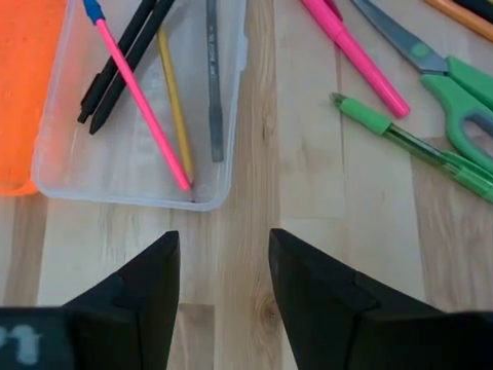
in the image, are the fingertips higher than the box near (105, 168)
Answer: no
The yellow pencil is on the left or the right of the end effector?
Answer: left
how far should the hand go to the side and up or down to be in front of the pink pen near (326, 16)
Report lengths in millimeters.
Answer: right: 85 millimetres and up: 92 millimetres
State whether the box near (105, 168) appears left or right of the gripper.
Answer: left
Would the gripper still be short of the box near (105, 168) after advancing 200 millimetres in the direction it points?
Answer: no
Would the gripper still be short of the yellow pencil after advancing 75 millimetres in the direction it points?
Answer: yes
